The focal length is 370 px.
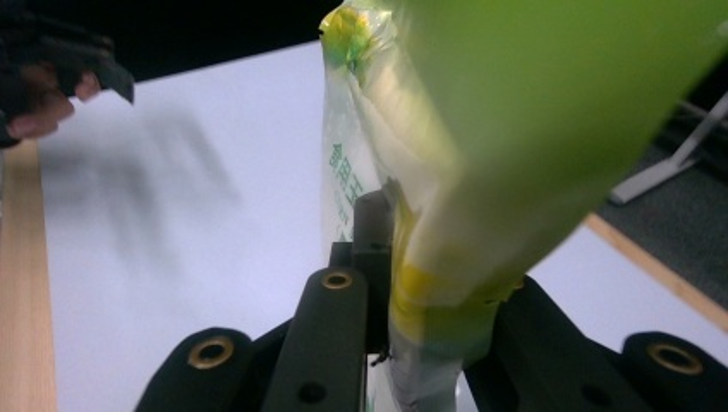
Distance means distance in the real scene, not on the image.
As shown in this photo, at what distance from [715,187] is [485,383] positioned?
1.871 metres

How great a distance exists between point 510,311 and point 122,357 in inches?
13.40

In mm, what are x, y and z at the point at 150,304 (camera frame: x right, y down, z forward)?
(-192, 88, 334)

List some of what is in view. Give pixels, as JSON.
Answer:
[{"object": "bag", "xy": [479, 172]}]

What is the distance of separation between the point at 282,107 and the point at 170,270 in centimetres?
29.2

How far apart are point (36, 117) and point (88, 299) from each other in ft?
0.561

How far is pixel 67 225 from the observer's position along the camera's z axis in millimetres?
394

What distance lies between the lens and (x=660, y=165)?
144.3 centimetres

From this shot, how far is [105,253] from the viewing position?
1.218ft

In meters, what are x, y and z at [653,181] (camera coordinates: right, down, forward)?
(1.089, -0.097, 1.383)

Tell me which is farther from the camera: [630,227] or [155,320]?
[630,227]

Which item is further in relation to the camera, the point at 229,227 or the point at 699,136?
the point at 699,136

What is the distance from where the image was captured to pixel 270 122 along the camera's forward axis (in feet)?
1.721

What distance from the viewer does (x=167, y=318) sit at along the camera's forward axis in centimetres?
32.6

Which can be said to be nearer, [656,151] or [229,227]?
[229,227]

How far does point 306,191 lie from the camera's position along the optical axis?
43.5 centimetres

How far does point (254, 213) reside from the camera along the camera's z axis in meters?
0.410

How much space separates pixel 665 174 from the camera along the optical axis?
1.413 m
